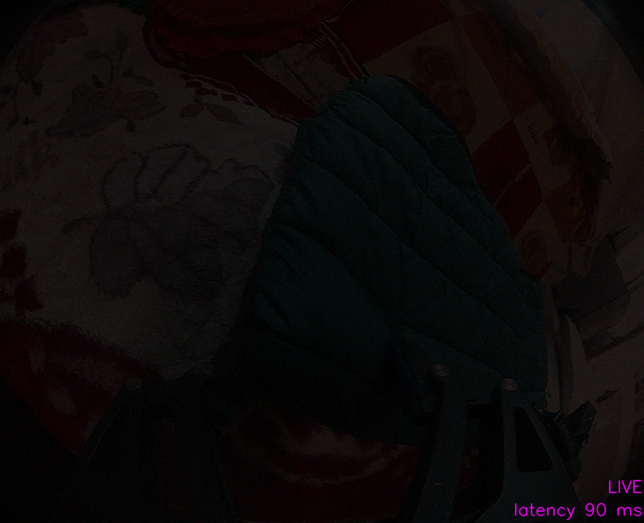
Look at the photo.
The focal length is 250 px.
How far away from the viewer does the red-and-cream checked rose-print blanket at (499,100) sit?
346mm.
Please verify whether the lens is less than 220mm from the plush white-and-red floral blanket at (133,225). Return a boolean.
True
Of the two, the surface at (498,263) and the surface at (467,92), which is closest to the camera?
The surface at (498,263).
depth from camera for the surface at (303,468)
118mm.
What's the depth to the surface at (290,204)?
104mm.
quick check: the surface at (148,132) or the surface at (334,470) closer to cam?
The surface at (334,470).
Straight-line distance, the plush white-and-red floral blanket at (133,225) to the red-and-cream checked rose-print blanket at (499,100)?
652mm.
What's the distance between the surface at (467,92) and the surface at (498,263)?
429mm.
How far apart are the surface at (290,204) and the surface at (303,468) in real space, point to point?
156mm.
